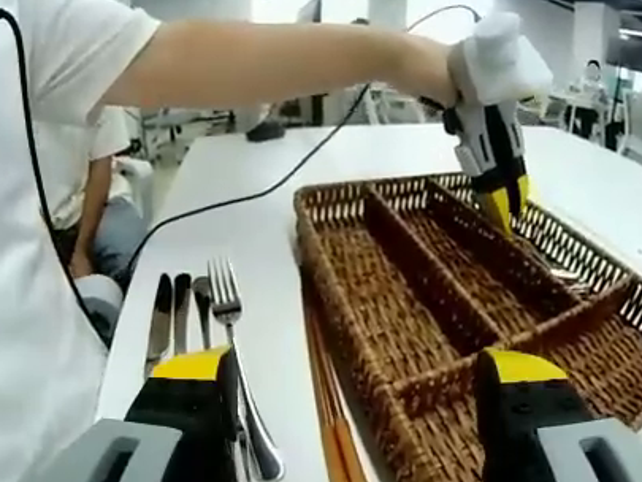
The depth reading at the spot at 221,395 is 8.5 cm.
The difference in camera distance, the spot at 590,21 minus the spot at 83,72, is 276.8 cm.
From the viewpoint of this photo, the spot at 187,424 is 7.1 cm away.
